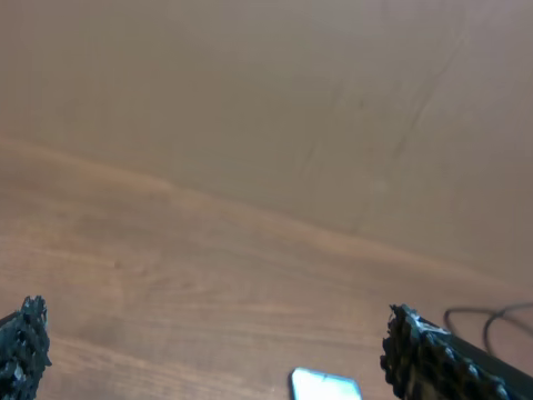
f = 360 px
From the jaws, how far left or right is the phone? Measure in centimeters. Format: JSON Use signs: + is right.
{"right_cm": 9.8}

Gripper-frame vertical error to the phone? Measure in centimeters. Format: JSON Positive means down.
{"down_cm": 26.3}

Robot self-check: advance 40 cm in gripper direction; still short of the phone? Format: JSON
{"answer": false}

